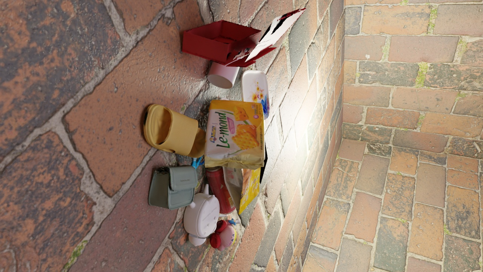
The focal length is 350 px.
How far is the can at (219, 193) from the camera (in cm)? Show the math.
Opposite edges: (212, 167), (227, 213)
Physical size ≈ 15.4 cm
Size in pixels = √((227 − 212)² + (213 − 167)²) = 48 px
Distance from the camera = focal length × physical size ÷ size in pixels = 350 × 15.4 ÷ 48 = 112.3 cm
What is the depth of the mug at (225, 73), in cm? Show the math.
Opposite edges: (208, 72), (235, 79)
Physical size ≈ 8.4 cm
Size in pixels = √((235 − 208)² + (79 − 72)²) = 28 px
Distance from the camera = focal length × physical size ÷ size in pixels = 350 × 8.4 ÷ 28 = 105.0 cm
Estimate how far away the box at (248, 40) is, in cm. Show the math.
Opposite edges: (183, 32), (301, 15)
Physical size ≈ 30.1 cm
Size in pixels = √((301 − 183)² + (32 − 15)²) = 119 px
Distance from the camera = focal length × physical size ÷ size in pixels = 350 × 30.1 ÷ 119 = 88.5 cm
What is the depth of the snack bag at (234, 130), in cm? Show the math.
Opposite edges: (234, 100), (234, 168)
Physical size ≈ 18.8 cm
Size in pixels = 168 − 100 = 68 px
Distance from the camera = focal length × physical size ÷ size in pixels = 350 × 18.8 ÷ 68 = 96.8 cm
